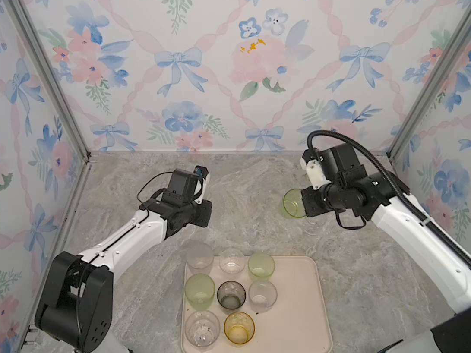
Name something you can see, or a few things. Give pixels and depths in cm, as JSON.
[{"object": "grey smoked plastic cup", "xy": [231, 294], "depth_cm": 87.8}]
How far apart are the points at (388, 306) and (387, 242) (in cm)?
20.9
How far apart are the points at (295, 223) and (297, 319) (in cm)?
30.9
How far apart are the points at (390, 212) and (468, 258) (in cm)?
11.4
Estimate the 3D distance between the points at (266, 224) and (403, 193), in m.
0.55
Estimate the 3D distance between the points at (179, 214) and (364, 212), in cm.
35.5
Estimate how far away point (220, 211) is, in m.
1.08
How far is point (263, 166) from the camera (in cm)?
122.0
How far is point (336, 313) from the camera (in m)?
0.87
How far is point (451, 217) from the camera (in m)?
0.98
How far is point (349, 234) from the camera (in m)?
1.03
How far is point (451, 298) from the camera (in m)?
0.46
